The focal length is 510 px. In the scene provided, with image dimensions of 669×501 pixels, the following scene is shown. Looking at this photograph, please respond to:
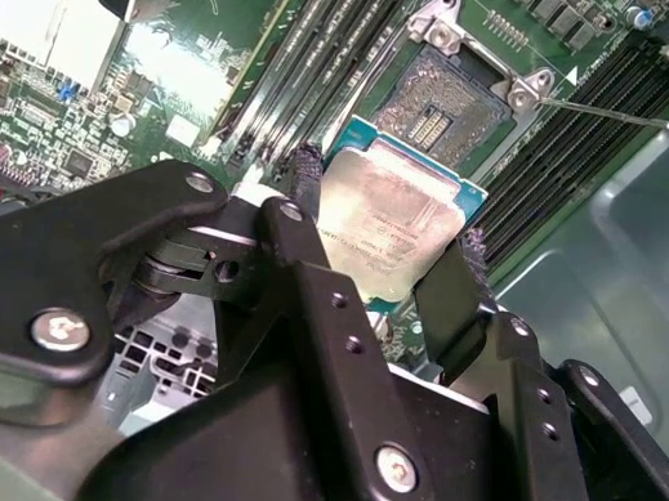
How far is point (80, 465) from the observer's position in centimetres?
5.9

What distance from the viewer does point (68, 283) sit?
68 millimetres

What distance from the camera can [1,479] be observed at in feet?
0.18

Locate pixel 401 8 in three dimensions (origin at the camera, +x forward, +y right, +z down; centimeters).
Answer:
(21.2, 2.8, -10.0)

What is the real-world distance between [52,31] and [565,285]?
0.26 meters

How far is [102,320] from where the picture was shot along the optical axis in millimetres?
66

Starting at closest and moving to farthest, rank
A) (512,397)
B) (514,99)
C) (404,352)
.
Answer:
(512,397) < (514,99) < (404,352)

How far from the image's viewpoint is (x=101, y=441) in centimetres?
6.2

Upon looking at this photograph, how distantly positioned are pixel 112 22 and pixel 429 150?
5.84 inches

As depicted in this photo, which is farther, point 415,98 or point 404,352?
point 404,352

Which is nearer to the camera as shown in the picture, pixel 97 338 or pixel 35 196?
pixel 97 338

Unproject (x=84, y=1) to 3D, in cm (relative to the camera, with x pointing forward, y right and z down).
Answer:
(20.7, -10.1, -10.1)

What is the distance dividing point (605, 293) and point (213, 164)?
19.2 cm

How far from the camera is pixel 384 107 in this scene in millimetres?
234

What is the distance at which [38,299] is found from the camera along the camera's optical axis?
0.06 m

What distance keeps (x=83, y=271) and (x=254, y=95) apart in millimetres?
176

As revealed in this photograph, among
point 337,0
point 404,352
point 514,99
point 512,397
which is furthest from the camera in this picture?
point 404,352

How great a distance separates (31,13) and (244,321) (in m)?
0.18

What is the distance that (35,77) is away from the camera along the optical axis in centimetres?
23.2

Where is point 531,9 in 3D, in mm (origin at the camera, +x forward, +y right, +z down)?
(211, 82, -100)

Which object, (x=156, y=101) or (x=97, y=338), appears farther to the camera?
(x=156, y=101)

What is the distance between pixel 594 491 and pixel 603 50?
0.19m

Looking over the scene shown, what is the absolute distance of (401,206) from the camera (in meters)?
0.14
